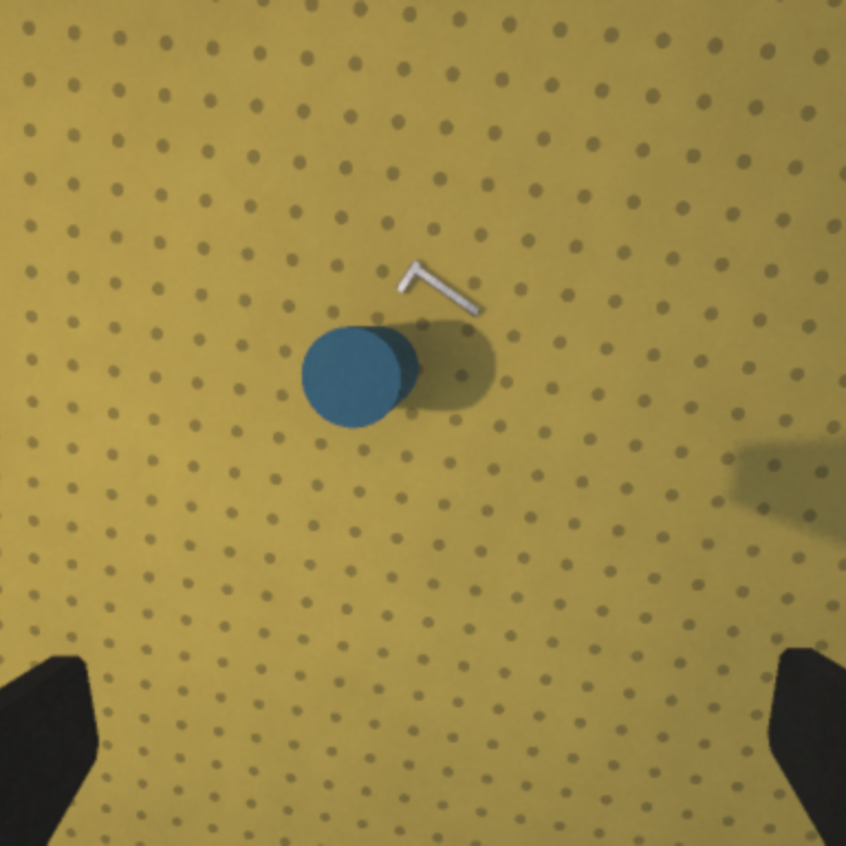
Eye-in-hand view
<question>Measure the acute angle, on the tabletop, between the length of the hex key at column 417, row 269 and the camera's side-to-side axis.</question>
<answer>34 deg</answer>
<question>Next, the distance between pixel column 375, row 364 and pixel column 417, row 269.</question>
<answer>6 centimeters</answer>
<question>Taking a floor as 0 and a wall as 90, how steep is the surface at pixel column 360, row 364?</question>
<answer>0 deg</answer>
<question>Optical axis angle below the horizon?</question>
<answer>78 deg</answer>
